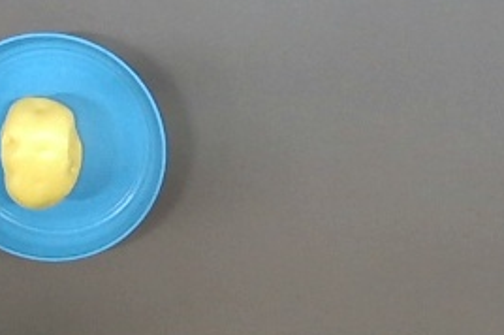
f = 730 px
(1) Length of the potato at x=42, y=153 (longest side)?
1) 0.04 m
2) 0.09 m
Solution: 2) 0.09 m
(2) Estimate the potato at x=42, y=153's real width, not how big it looks in the image.
1) 0.04 m
2) 0.06 m
3) 0.11 m
4) 0.02 m
Solution: 2) 0.06 m
